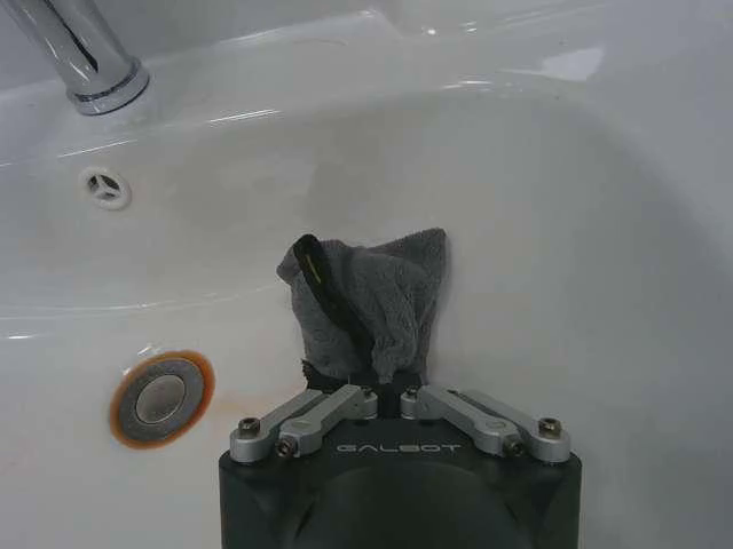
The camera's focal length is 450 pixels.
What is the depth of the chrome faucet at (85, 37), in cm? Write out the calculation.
Real span: about 4.0 cm
Edge pixels: (50, 62), (107, 22)
Span in pixels = sqrt((107 - 50)^2 + (62 - 22)^2) = 70 px
Distance = focal length * real span / span in pixels = 450 * 4.0 / 70 = 25.7 cm
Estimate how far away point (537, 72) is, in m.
0.207
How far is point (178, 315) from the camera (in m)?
0.294
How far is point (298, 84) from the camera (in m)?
0.246
